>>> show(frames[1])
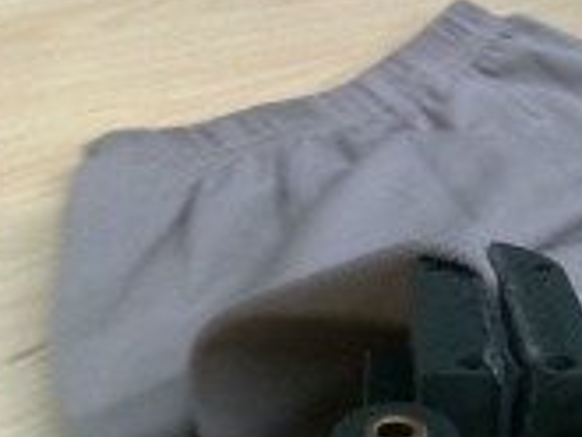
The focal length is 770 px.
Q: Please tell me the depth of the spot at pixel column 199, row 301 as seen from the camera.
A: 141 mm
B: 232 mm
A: B
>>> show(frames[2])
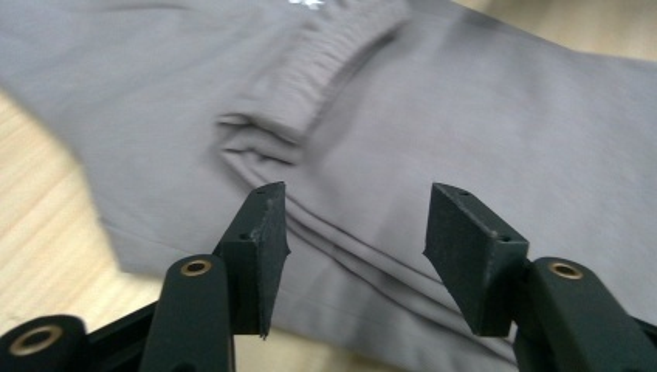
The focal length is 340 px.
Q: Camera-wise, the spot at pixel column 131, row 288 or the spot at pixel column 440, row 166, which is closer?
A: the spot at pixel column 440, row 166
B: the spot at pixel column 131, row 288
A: B
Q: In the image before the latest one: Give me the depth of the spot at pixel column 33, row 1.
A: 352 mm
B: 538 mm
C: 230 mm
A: A
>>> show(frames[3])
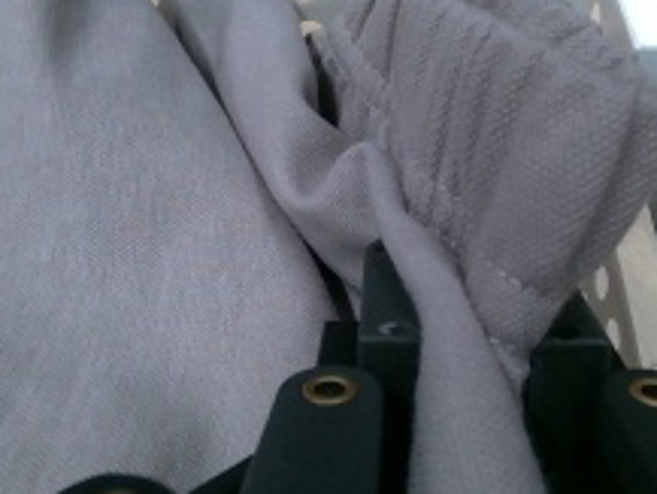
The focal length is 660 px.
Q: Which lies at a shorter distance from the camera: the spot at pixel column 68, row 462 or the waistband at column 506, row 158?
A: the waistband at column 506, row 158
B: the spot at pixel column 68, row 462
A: A
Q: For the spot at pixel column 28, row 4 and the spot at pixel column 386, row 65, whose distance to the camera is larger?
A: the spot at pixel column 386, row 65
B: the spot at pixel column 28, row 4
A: B
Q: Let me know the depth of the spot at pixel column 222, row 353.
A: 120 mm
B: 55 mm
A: A
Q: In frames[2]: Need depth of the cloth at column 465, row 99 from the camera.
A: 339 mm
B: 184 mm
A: B
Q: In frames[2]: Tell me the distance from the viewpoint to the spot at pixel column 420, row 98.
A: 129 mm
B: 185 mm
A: B
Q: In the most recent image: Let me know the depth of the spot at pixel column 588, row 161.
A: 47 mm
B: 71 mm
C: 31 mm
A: B
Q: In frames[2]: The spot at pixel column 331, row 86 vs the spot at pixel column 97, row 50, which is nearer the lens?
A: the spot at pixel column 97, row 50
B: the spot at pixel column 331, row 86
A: B
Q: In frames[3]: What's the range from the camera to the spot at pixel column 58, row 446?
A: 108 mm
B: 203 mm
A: A
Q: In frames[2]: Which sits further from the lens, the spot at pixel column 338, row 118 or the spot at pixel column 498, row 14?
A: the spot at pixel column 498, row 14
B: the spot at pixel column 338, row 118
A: A
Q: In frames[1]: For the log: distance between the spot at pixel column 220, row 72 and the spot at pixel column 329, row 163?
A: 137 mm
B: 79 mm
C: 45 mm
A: B
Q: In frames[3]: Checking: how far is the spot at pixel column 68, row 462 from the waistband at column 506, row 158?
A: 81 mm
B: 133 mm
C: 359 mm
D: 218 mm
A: A
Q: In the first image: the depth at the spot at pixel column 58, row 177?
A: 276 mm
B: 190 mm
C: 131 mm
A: A
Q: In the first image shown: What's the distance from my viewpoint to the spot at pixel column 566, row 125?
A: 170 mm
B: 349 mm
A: B
